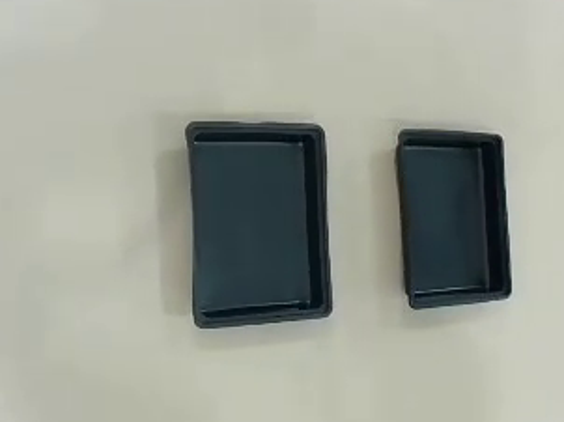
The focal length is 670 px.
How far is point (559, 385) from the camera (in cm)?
83.8
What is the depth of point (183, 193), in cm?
62.0
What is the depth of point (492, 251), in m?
0.76
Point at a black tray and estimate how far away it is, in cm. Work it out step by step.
Location: (258, 174)
Opposite edges: (194, 226), (326, 221)
Apparent span = sqrt((326 - 194)^2 + (226 - 221)^2) = 132 px
True span: about 13.0 cm
Distance from the camera = focal length * true span / apparent span = 670 * 13.0 / 132 = 66.0 cm
